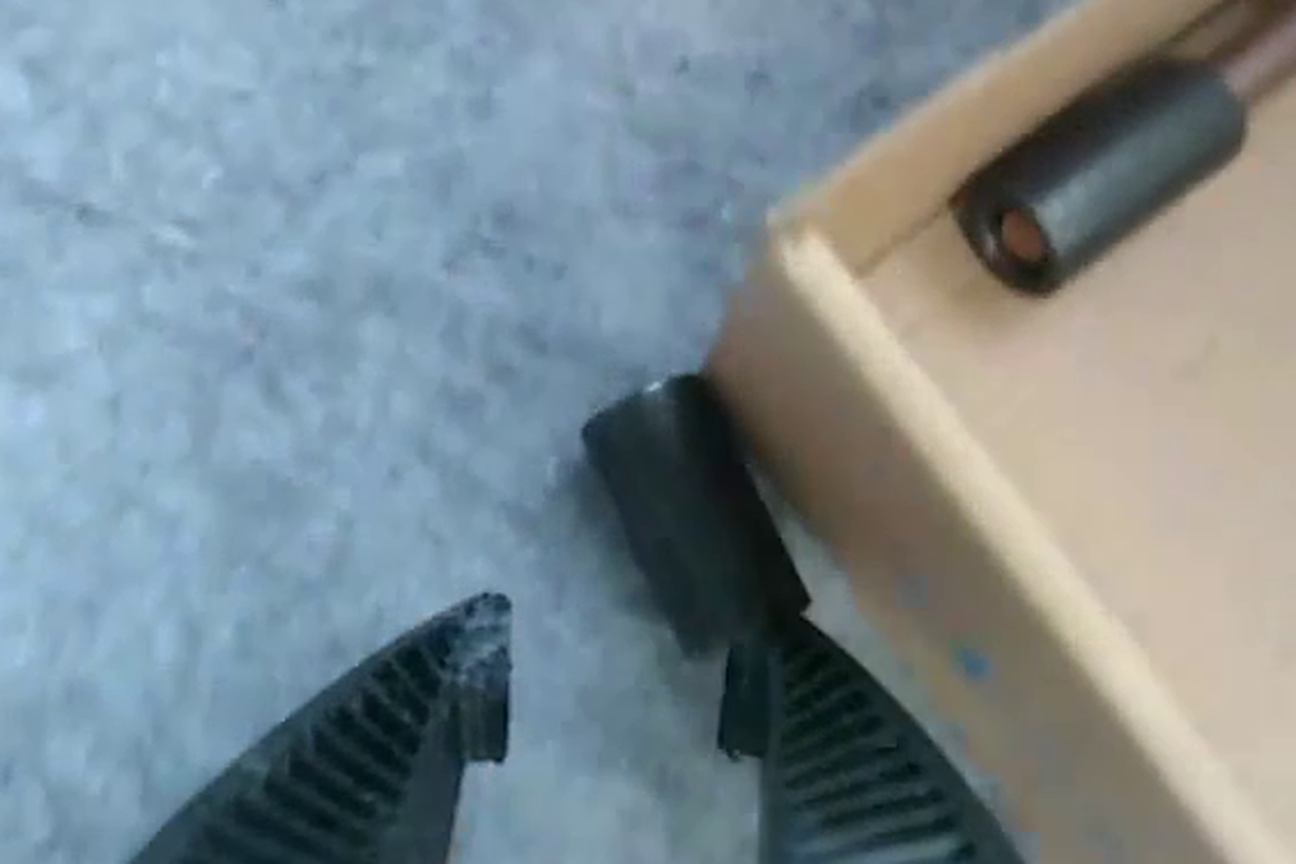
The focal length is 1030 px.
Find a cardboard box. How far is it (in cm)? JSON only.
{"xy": [1023, 543], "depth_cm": 9.2}
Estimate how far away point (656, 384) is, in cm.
13.5
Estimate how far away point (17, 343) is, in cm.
14.7
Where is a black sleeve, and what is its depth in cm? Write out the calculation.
Pixel: (685, 513)
Edge pixels: (630, 551), (757, 493)
Size in the image = √((757 − 630)² + (551 − 493)²) = 140 px
Actual size ≈ 1.8 cm
Depth = focal length × actual size ÷ size in the image = 1030 × 1.8 ÷ 140 = 13.2 cm
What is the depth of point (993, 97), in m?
0.113
